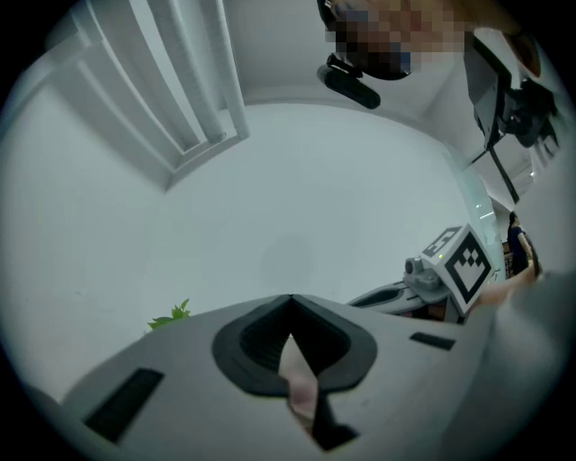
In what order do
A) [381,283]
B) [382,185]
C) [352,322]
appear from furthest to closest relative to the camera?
[382,185] > [381,283] > [352,322]

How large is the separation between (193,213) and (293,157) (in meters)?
0.59

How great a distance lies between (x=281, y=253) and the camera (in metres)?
0.56

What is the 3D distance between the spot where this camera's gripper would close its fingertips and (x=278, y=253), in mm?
456

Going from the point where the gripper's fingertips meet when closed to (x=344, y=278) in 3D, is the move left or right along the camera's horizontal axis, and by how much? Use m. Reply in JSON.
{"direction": "right", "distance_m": 0.227}

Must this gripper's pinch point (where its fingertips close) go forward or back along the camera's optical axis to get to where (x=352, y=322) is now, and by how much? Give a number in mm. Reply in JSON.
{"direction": "back", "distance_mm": 50}

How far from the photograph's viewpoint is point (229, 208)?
0.61 metres

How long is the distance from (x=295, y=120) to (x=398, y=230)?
0.86 metres

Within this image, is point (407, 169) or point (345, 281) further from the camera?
point (407, 169)

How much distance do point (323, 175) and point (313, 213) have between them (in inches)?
8.23

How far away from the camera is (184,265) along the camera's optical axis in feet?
1.82

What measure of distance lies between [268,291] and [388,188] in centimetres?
77.0

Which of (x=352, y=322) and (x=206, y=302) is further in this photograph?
(x=206, y=302)

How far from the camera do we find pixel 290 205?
602mm

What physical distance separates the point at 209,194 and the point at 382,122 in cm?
122.9

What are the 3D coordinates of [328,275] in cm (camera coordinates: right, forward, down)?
(16.4, 53.7, 19.2)

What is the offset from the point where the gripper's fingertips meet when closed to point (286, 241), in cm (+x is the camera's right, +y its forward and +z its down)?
(-1.5, 46.0, 0.1)

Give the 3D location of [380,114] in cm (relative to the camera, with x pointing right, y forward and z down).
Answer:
(69.2, 73.1, -86.1)

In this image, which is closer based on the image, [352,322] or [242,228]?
[352,322]

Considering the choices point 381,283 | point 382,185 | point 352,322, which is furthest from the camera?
point 382,185

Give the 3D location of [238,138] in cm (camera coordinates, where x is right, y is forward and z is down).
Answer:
(-29.9, 70.1, -54.2)

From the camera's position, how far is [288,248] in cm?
56.4

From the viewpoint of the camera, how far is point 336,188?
24.17 inches

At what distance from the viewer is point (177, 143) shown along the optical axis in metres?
0.64

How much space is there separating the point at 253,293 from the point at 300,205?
43.0 centimetres

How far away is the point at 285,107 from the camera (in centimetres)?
75.5

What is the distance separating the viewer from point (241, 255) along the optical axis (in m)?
0.56
